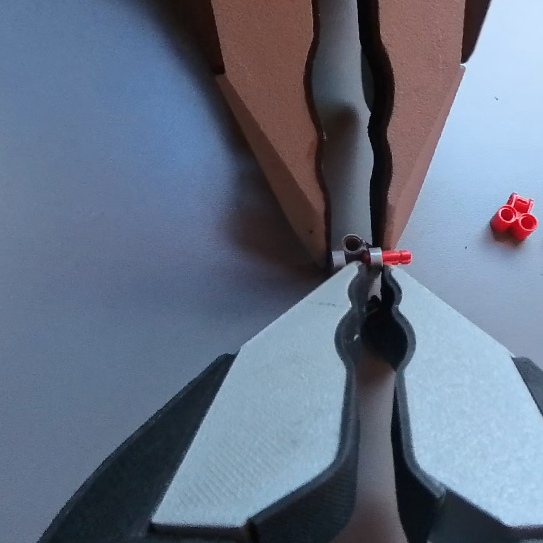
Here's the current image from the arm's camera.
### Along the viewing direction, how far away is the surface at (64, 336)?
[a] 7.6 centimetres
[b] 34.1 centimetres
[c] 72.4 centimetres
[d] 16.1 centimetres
d

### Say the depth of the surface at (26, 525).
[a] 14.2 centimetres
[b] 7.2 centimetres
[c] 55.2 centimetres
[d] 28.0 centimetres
a

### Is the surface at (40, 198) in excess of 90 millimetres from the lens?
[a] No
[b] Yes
b

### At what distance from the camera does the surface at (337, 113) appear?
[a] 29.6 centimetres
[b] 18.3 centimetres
b

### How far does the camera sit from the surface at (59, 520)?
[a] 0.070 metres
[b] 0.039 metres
a

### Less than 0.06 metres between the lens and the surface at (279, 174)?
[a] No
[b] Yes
a

